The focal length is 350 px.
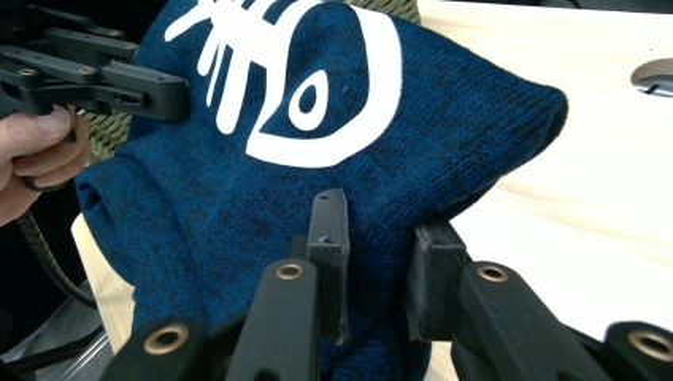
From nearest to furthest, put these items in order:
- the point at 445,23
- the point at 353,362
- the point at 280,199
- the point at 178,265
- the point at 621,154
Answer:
the point at 353,362, the point at 280,199, the point at 178,265, the point at 621,154, the point at 445,23

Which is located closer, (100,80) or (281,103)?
(281,103)

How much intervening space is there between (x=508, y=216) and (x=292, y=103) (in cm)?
23.3

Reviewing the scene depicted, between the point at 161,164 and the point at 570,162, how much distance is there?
0.304 metres

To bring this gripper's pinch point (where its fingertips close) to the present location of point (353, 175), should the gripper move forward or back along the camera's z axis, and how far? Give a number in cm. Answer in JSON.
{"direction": "back", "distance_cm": 2.2}

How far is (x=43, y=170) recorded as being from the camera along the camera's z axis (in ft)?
0.686

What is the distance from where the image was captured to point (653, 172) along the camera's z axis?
25.6cm

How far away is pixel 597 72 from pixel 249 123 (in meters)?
0.348

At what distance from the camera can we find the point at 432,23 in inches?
18.49

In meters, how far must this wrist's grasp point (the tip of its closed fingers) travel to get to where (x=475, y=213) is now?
0.209

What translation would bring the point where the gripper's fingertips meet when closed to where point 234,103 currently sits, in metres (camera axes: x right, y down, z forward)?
(-0.053, -0.044, 0.037)

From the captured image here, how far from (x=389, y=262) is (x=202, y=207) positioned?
0.315ft

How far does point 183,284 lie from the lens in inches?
5.12

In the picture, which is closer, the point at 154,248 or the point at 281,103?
the point at 281,103

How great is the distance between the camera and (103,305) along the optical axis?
40.3 cm

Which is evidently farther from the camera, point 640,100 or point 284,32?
point 640,100

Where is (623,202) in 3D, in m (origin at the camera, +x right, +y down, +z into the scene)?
(0.211, 0.009, 0.252)

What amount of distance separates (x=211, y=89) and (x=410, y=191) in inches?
5.07

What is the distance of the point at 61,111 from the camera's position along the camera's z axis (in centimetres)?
17.8

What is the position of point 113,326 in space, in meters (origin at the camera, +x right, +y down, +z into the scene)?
(-0.246, 0.150, 0.378)

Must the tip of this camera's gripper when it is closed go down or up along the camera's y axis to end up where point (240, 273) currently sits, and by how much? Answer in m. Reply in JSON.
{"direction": "down", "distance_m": 0.020}

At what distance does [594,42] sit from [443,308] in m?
0.401

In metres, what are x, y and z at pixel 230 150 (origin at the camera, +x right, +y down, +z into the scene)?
(-0.045, -0.017, 0.148)

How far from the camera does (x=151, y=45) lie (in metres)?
0.193

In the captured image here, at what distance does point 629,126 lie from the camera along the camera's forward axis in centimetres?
28.3

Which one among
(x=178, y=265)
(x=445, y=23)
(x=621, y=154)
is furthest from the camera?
(x=445, y=23)

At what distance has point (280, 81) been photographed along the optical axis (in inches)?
4.78
